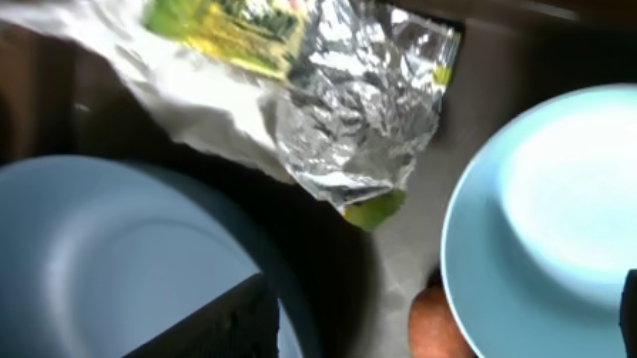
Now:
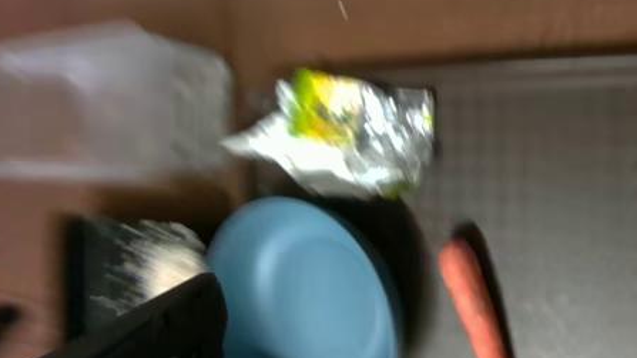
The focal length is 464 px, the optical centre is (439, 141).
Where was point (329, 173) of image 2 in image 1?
[224, 117]
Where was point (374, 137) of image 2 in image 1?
[328, 82]
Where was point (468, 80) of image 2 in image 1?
[531, 28]
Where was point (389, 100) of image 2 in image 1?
[373, 21]
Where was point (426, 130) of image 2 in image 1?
[433, 93]
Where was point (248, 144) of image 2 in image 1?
[59, 26]
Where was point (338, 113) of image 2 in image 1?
[263, 15]
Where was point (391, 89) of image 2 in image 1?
[381, 1]
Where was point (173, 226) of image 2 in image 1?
out of view
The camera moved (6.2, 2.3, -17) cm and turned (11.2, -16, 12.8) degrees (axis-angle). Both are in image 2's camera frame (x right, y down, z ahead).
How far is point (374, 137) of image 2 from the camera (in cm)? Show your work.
In image 1: (328, 82)
Lens distortion: small
Corrected for the turn = (328, 82) rotated by (-11.2, 16, -12.8) degrees = (459, 184)
Parallax in x = 459 - 374 = 85 px
Pixels from centre = 459 - 439 = 20 px
Depth = (focal length × move right - pixels from centre × move ahead) / parallax = (464 × 6.2 - 20 × (-17)) / 85 = (2876.8 - (-340)) / 85 = 3216.8 / 85 = 37.8 cm
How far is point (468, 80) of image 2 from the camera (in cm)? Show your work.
In image 1: (531, 28)
Lens distortion: small
Corrected for the turn = (531, 28) rotated by (-11.2, 16, -12.8) degrees = (651, 81)
Parallax in x = 651 - 468 = 183 px
Pixels from centre = 651 - 439 = 212 px
Depth = (focal length × move right - pixels from centre × move ahead) / parallax = (464 × 6.2 - 212 × (-17)) / 183 = (2876.8 - (-3604)) / 183 = 6480.8 / 183 = 35.4 cm
